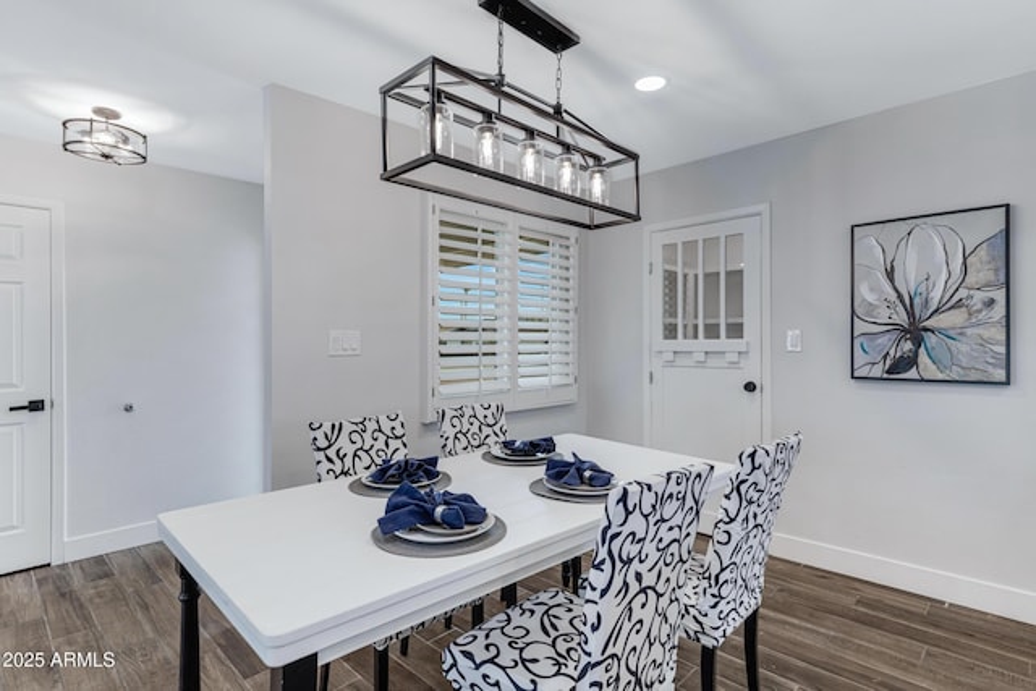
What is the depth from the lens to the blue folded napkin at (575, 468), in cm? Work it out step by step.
Edges: (545, 465), (614, 477)
Real span across the view ≈ 24.2 cm
Span in the image = sqrt((614 - 545)^2 + (477 - 465)^2) = 70 px
Focal length ≈ 530 px
Depth = focal length * real span / span in the image = 530 * 24.2 / 70 = 183.2 cm
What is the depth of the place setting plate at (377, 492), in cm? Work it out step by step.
Edges: (347, 489), (451, 481)
Real span across the view ≈ 36.3 cm
Span in the image = sqrt((451 - 347)^2 + (489 - 481)^2) = 104 px
Depth = focal length * real span / span in the image = 530 * 36.3 / 104 = 185.0 cm
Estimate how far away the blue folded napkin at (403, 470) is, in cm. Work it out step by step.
Edges: (367, 476), (440, 474)
Real span across the view ≈ 26.0 cm
Span in the image = sqrt((440 - 367)^2 + (476 - 474)^2) = 73 px
Depth = focal length * real span / span in the image = 530 * 26.0 / 73 = 188.8 cm
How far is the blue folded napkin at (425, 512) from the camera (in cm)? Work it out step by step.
Edges: (377, 520), (487, 511)
Real span across the view ≈ 29.2 cm
Span in the image = sqrt((487 - 377)^2 + (520 - 511)^2) = 110 px
Depth = focal length * real span / span in the image = 530 * 29.2 / 110 = 140.7 cm
